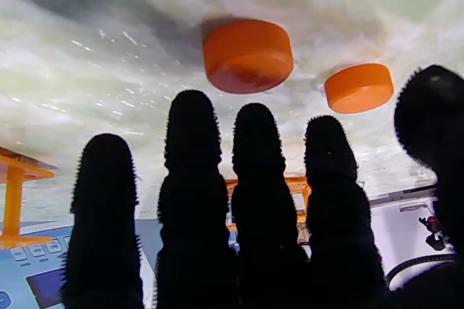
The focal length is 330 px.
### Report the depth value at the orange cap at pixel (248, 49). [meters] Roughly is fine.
0.11

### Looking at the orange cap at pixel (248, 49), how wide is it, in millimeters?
32

